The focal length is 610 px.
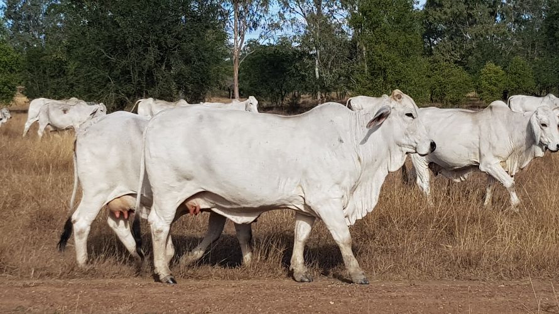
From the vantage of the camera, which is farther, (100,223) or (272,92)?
(272,92)

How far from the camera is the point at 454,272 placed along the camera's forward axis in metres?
6.52

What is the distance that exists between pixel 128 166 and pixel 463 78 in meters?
37.6

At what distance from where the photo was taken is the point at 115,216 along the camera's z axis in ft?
23.1

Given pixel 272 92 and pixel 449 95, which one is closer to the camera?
pixel 449 95

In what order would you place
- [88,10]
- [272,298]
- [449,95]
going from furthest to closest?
[449,95] → [88,10] → [272,298]

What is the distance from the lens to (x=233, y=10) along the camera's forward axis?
42750 millimetres

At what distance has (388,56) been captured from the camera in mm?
24547

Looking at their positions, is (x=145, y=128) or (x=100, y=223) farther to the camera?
(x=100, y=223)

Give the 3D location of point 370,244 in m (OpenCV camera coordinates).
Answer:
(1.13, 1.09, 7.56)

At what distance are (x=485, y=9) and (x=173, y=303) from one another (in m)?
59.9

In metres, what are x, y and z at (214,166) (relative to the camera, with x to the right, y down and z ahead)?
(-0.62, 0.09, 5.78)

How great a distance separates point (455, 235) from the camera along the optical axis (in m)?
7.76

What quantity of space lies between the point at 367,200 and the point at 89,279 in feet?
9.71

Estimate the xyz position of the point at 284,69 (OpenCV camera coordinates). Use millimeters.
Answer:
(391, -7279, 50469)

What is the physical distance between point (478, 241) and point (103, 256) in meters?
4.41

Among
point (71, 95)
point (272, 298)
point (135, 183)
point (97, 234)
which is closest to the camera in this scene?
point (272, 298)

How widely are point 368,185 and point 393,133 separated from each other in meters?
0.60

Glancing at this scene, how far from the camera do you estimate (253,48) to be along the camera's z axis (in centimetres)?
5341

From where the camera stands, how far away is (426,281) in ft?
20.6

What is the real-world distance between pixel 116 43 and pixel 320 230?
1987 centimetres

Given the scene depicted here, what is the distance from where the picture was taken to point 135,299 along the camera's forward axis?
17.5 ft

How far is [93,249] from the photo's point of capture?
286 inches
